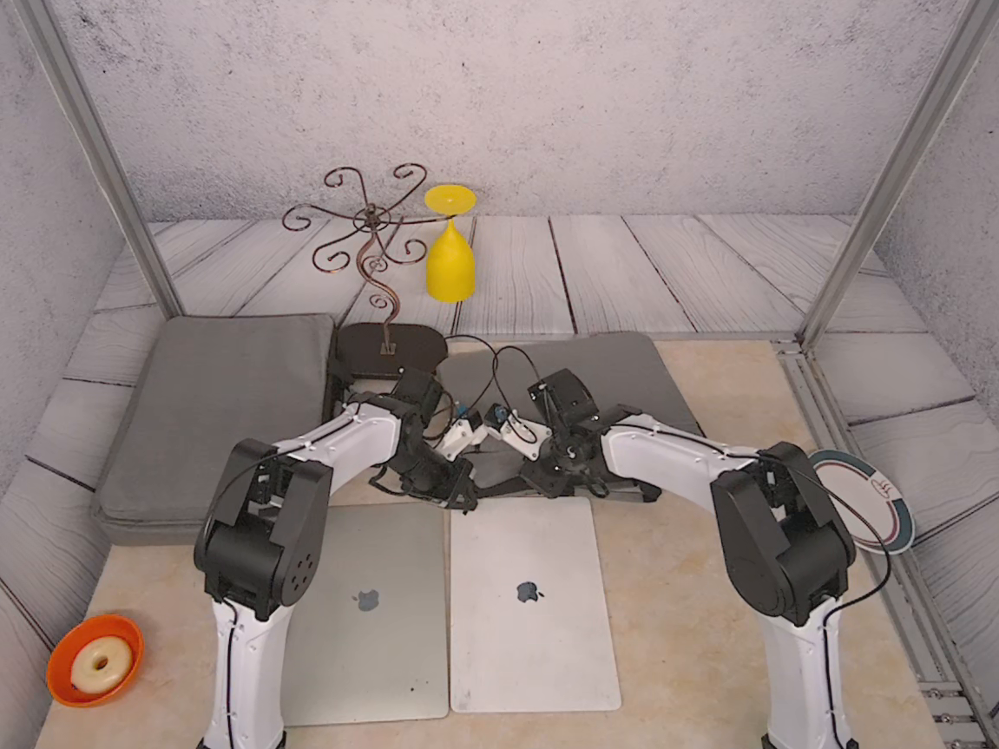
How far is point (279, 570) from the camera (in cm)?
55.0
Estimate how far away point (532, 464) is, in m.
0.910
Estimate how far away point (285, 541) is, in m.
0.552
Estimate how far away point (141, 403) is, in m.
1.034
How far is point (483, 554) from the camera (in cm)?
93.9
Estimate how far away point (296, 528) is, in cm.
55.2
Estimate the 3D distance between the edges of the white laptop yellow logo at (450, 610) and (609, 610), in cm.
21.5
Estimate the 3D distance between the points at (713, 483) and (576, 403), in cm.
26.9
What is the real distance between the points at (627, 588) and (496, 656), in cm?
20.8
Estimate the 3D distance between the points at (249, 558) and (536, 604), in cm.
46.5
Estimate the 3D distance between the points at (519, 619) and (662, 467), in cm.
35.0
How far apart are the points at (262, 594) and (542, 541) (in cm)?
49.1
